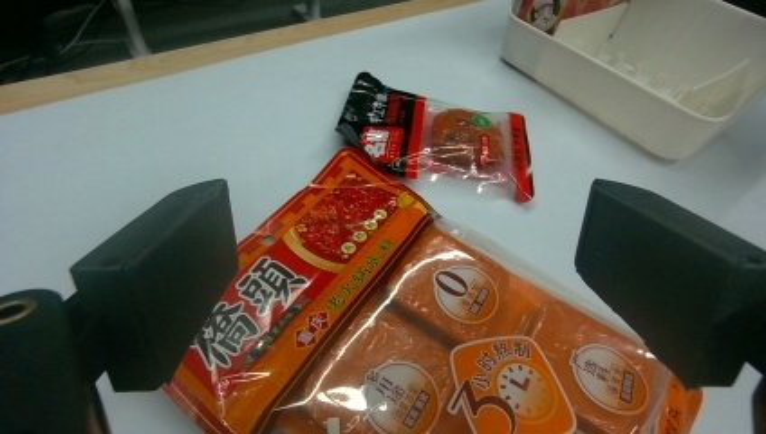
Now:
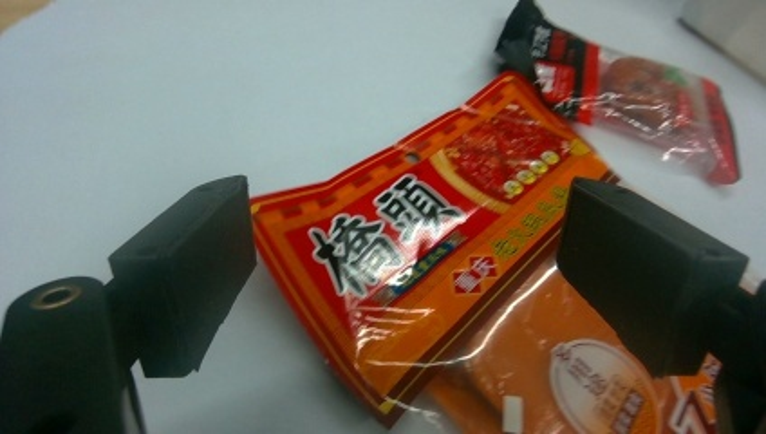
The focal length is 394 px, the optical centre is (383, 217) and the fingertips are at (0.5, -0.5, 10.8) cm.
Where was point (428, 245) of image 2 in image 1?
[279, 312]
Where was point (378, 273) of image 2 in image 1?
[239, 345]
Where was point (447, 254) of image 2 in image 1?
[293, 317]
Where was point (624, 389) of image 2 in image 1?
[416, 392]
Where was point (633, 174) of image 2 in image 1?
[453, 210]
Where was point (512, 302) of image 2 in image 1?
[338, 346]
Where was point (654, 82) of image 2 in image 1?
[465, 130]
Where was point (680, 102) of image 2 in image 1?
[482, 144]
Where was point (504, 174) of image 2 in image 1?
[342, 237]
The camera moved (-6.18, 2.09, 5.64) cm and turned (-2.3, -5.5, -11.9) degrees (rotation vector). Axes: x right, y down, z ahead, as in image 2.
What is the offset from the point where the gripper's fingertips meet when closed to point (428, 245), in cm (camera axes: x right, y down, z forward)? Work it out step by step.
In image 1: (279, 312)
Lens distortion: small
Corrected for the turn = (279, 312) rotated by (2.3, 5.5, 11.9) degrees = (304, 275)
Parallax in x = 304 - 428 = -124 px
Pixels from centre = 304 - 383 = -79 px
Depth = (focal length × move right - pixels from centre × move ahead) / parallax = (394 × (-6.18) - (-79) × 5.64) / (-124) = (-2434.92 - (-445.56)) / (-124) = -1989.36 / (-124) = 16.0 cm
Right of the camera = (x - centre x) × depth / focal length = (428 - 383) × 16.0 / 394 = 1.8 cm
Down from the camera = (y - centre y) × depth / focal length = (245 - 217) × 16.0 / 394 = 1.1 cm
Offset = (right, down, depth) - fingertips = (1.8, 1.1, 16.0) - (0.5, -0.5, 10.8) = (1.3, 1.6, 5.2) cm
If I closed now, would that point be between the fingertips? no
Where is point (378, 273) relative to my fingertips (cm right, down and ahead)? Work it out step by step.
In image 1: (239, 345)
Lens distortion: small
Corrected for the turn = (239, 345) rotated by (2.3, 5.5, 11.9) degrees = (261, 297)
Parallax in x = 261 - 378 = -117 px
Pixels from centre = 261 - 383 = -122 px
Depth = (focal length × move right - pixels from centre × move ahead) / parallax = (394 × (-6.18) - (-122) × 5.64) / (-117) = (-2434.92 - (-688.08)) / (-117) = -1746.84 / (-117) = 14.9 cm
Right of the camera = (x - centre x) × depth / focal length = (378 - 383) × 14.9 / 394 = -0.2 cm
Down from the camera = (y - centre y) × depth / focal length = (273 - 217) × 14.9 / 394 = 2.1 cm
Offset = (right, down, depth) - fingertips = (-0.2, 2.1, 14.9) - (0.5, -0.5, 10.8) = (-0.7, 2.6, 4.1) cm
If I closed now, would that point be between the fingertips? no
